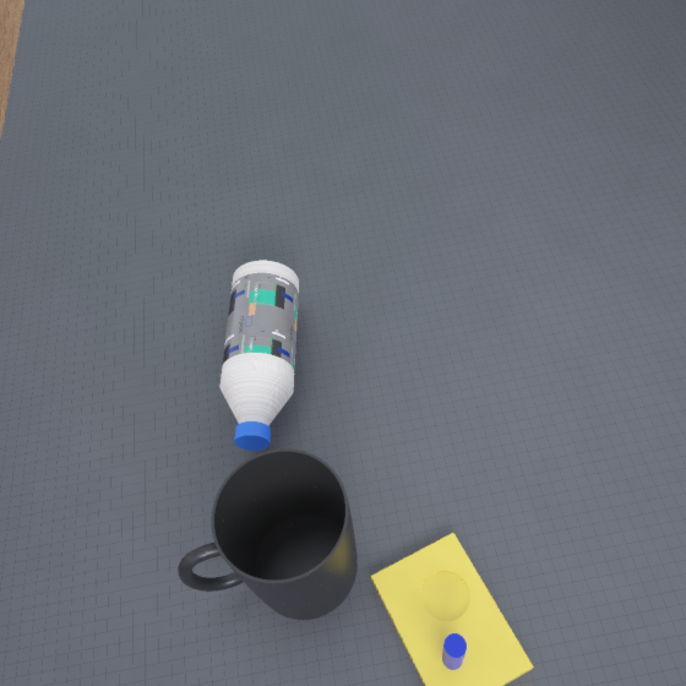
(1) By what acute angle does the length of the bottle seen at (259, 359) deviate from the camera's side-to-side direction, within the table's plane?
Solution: 90 degrees.
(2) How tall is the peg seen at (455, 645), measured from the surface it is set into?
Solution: 0.051 metres.
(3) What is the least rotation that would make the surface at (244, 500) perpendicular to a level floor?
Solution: 1 degree.
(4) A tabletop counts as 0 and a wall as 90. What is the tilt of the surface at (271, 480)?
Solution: 89 degrees.
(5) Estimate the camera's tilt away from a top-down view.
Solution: 34 degrees.
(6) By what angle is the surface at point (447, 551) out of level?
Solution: 0 degrees.
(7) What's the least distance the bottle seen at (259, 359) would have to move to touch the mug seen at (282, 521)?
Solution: 0.055 metres.
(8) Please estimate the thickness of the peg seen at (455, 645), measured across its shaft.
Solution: 0.015 metres.
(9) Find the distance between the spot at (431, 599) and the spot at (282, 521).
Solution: 0.137 metres.
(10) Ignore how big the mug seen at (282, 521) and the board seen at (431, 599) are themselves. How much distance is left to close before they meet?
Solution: 0.012 metres.
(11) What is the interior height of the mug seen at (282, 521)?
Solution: 0.119 metres.
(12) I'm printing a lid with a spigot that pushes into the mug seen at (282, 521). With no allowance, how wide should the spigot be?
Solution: 0.088 metres.
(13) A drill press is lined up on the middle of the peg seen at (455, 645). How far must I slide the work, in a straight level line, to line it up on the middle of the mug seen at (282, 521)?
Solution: 0.133 metres.
